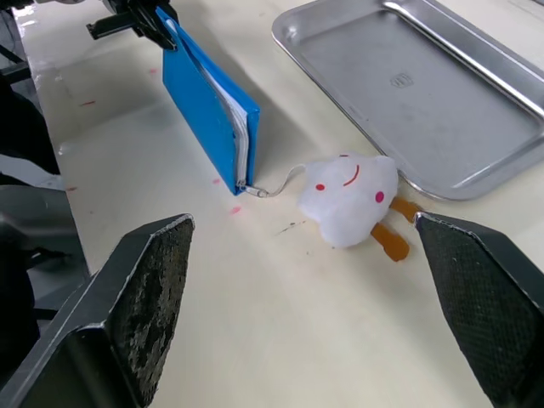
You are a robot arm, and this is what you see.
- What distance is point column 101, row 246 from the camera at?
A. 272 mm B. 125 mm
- A.
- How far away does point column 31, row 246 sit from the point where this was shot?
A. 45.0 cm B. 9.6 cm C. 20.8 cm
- A.
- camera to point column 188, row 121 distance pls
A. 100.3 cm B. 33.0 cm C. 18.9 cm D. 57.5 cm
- B.
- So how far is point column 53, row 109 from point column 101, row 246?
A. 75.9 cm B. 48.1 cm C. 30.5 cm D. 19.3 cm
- D.
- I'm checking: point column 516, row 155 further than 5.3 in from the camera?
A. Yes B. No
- A.
